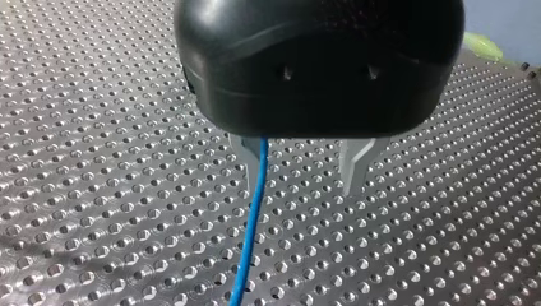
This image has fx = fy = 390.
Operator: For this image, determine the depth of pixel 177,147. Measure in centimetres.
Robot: about 34.4cm
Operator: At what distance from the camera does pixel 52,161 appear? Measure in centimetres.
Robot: about 30.7cm
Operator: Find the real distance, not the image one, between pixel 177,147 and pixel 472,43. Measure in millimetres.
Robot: about 584mm
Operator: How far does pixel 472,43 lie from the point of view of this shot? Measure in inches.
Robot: about 26.9in
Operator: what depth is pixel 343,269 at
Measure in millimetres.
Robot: about 283mm
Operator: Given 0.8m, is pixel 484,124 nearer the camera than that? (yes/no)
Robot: yes
